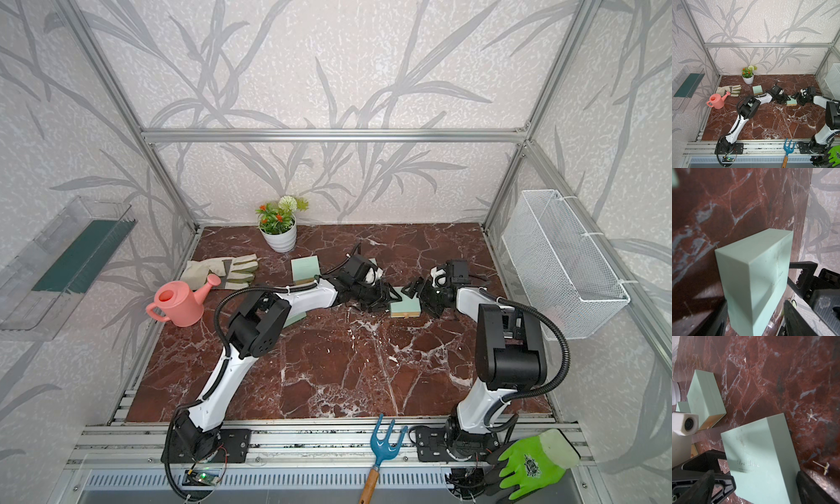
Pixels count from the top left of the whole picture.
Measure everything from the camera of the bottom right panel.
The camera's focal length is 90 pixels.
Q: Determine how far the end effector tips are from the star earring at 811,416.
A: roughly 7.8cm
